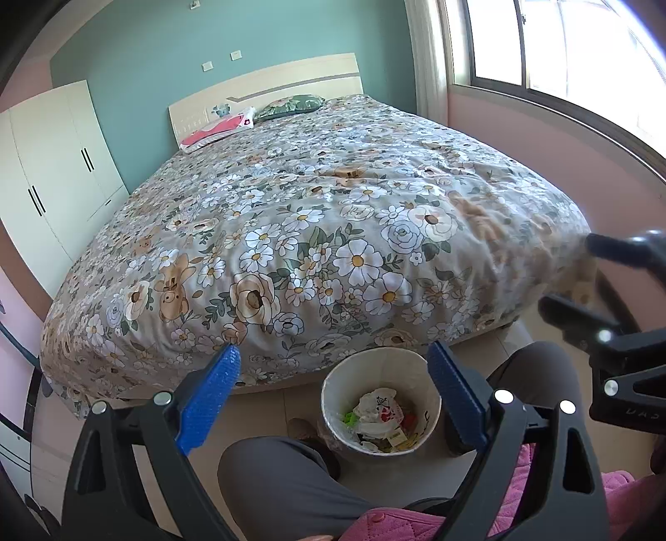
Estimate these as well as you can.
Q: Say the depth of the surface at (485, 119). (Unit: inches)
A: 51.1in.
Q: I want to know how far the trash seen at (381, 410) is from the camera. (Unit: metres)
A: 0.585m.
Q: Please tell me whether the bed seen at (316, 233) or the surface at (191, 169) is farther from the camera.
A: The surface at (191, 169).
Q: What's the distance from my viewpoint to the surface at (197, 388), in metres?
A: 0.081m.
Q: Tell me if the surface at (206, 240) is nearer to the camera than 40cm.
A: No.
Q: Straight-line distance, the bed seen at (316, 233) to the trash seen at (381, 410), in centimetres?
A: 46.8cm.
